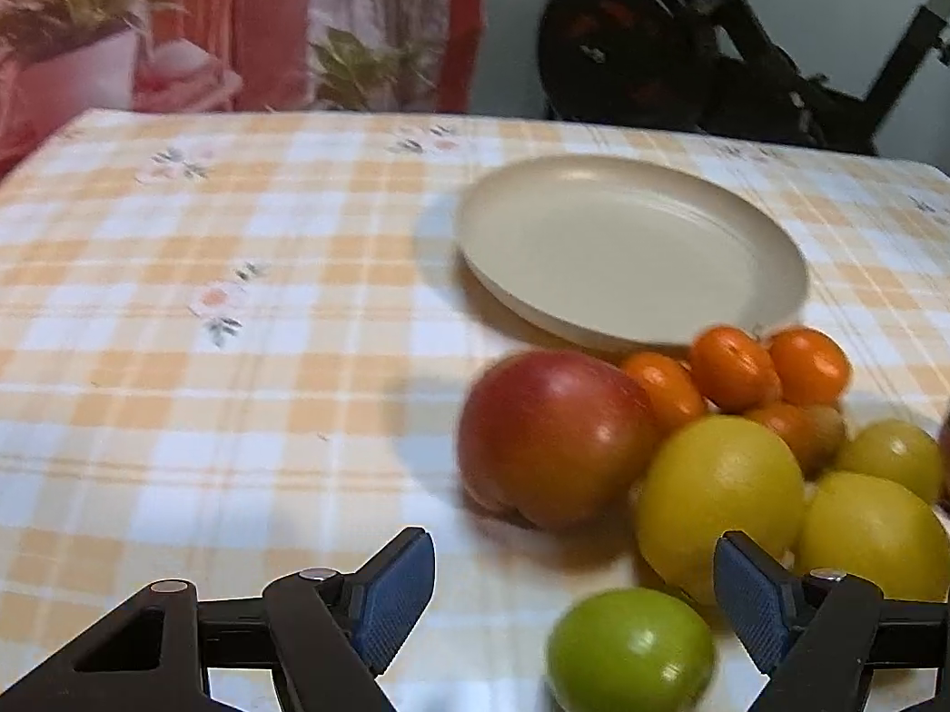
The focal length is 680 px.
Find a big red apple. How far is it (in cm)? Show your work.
Pixel: (557, 433)
Opposite edges: (462, 409), (645, 467)
Apparent size = √((645 - 462)² + (467 - 409)²) = 192 px
True size ≈ 6.2 cm
Distance from the camera = focal length · true size / apparent size = 680 · 6.2 / 192 = 22.0 cm
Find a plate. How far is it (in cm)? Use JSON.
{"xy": [612, 252], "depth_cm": 38.2}
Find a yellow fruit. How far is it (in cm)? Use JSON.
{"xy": [723, 474], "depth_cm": 20.8}
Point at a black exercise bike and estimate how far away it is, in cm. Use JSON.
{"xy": [632, 27], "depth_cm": 131.5}
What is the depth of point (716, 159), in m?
0.534
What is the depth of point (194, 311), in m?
0.300
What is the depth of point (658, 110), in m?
1.401
